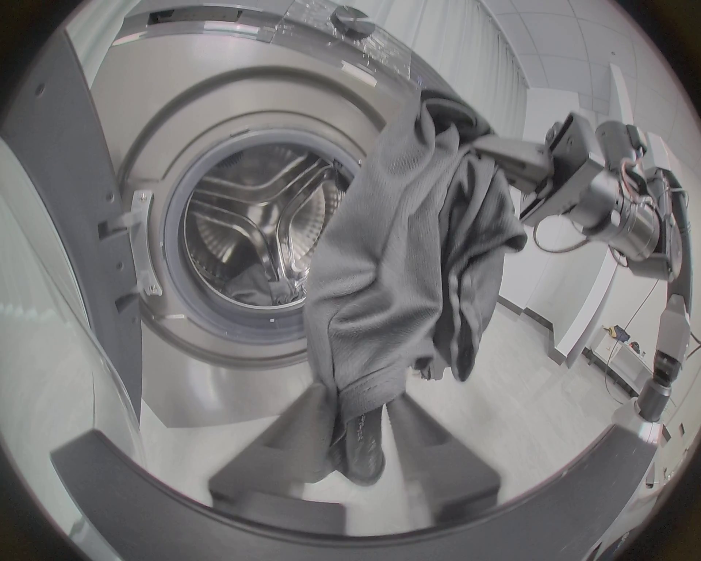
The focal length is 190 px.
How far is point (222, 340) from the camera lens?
26.9 cm

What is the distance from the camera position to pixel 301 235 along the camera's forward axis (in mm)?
554

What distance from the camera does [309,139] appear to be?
19.1cm

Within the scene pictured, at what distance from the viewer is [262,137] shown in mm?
166

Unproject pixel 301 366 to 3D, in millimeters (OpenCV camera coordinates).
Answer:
(-104, 185, 378)

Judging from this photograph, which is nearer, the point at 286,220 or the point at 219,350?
the point at 219,350

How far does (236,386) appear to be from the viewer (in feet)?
1.010

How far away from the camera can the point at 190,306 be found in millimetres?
212

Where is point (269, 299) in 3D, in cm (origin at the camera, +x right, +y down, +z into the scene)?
(-17.0, 4.1, 38.5)

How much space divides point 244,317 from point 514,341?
174.6 centimetres

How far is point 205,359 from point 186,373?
0.165 feet

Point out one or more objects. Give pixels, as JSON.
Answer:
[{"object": "hem", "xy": [357, 438]}]

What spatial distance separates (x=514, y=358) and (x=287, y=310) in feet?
4.590

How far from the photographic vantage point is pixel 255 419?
14.96 inches

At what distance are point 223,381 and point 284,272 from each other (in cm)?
35.7

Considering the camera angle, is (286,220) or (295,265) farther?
(295,265)

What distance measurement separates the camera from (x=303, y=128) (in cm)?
18.4

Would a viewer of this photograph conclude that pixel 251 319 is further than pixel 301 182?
No
